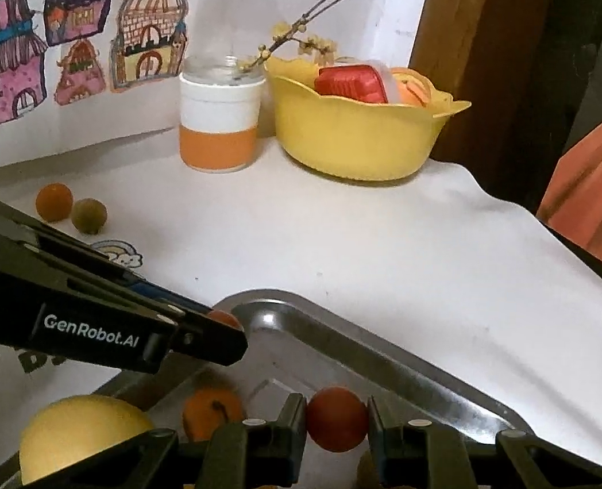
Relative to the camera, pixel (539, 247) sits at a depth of 16 in.
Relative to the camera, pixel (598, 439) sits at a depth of 8 in.
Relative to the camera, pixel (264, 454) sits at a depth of 3 in.
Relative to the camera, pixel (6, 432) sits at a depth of 6 in.
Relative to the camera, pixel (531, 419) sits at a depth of 8 in.
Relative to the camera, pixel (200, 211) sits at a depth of 14 in.
